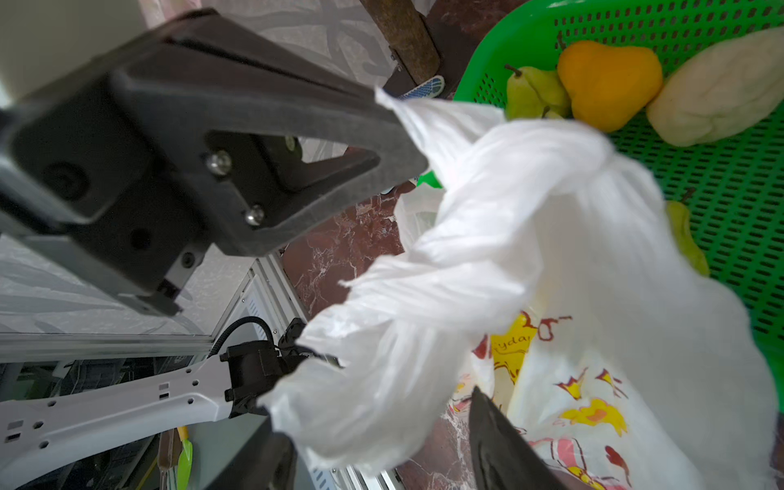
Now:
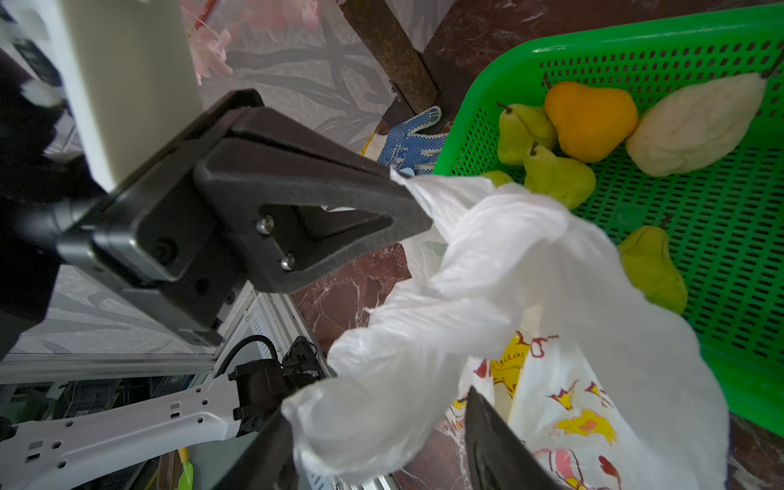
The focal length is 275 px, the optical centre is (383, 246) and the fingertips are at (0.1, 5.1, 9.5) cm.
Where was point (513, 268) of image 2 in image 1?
[530, 217]
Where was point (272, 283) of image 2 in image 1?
[237, 242]
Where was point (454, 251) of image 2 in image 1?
[451, 202]
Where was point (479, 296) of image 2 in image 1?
[483, 258]
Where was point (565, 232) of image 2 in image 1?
[600, 166]
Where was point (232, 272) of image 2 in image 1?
[185, 227]
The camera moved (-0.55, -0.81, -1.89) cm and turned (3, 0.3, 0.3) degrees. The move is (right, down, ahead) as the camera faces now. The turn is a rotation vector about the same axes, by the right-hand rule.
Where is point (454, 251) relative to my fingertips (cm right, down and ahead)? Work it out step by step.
Same point in image 1: (451, 202)
Lens distortion: small
Corrected for the turn = (451, 202) rotated by (-3, -0.3, -0.3) degrees = (449, 216)
Shift in y = 216 - 251 = -35 px
Pixels from centre = 216 - 246 = -30 px
Depth = (focal length · move down - pixels from centre · move ahead) / shift = (275 · (-0.81) - (-30) · (-1.89)) / (-35) = (-222.75 - 56.7) / (-35) = -279.45 / (-35) = 8.0 cm
Right of the camera = (x - centre x) · depth / focal length = (454 - 383) · 8.0 / 275 = 2.1 cm
Down from the camera = (y - centre y) · depth / focal length = (251 - 246) · 8.0 / 275 = 0.1 cm
Offset = (right, down, depth) - fingertips = (2.1, 0.1, 8.0) - (0.1, 5.1, 9.5) = (2.0, -5.0, -1.5) cm
Between the fingers? no
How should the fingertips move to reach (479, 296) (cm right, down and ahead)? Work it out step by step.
Same point in image 1: (483, 258)
Lens distortion: small, but non-square pixels can throw off triangulation
Depth by eye ≈ 7.8 cm
Right of the camera = (x - centre x) · depth / focal length = (479 - 383) · 7.8 / 275 = 2.7 cm
Down from the camera = (y - centre y) · depth / focal length = (296 - 246) · 7.8 / 275 = 1.4 cm
Offset = (right, down, depth) - fingertips = (2.7, 1.4, 7.8) - (0.1, 5.1, 9.5) = (2.6, -3.7, -1.7) cm
Between the fingers? no
